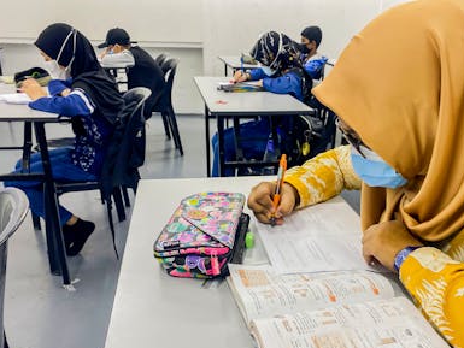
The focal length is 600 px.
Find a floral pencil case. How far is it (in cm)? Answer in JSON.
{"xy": [203, 235], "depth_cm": 96.5}
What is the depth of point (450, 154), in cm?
90.3
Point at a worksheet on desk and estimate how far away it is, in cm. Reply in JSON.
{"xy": [315, 240], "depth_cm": 106.4}
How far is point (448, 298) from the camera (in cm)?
82.3
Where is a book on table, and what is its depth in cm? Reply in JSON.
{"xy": [340, 337], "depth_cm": 80.4}
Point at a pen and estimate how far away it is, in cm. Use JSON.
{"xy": [279, 187], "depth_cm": 114.4}
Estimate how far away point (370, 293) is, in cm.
91.3
